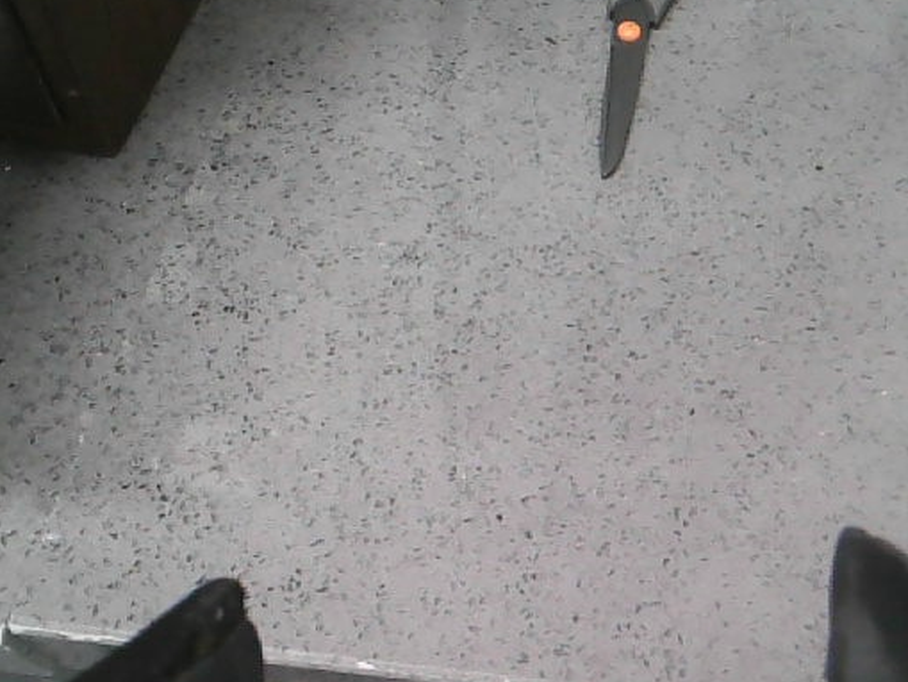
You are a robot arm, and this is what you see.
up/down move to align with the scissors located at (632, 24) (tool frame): 8.7 cm up
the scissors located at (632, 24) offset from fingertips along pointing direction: 31.3 cm
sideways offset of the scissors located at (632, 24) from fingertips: 3.7 cm to the right
